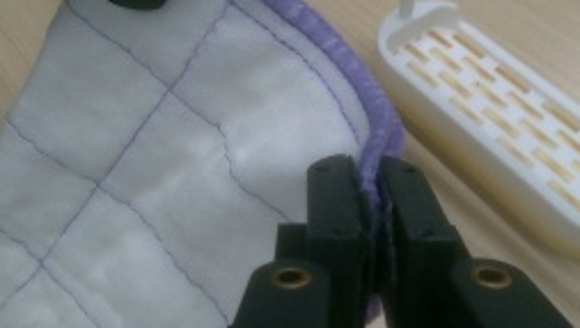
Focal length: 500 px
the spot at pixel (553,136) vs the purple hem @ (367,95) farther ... the spot at pixel (553,136)
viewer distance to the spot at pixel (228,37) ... 11.7 centimeters
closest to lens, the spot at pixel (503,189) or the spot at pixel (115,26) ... the spot at pixel (115,26)
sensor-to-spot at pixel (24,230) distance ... 20.5 centimeters
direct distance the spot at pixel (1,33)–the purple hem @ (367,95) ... 27.9 centimeters
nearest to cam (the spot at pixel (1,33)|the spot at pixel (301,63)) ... the spot at pixel (301,63)
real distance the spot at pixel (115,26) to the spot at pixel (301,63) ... 5.2 centimeters
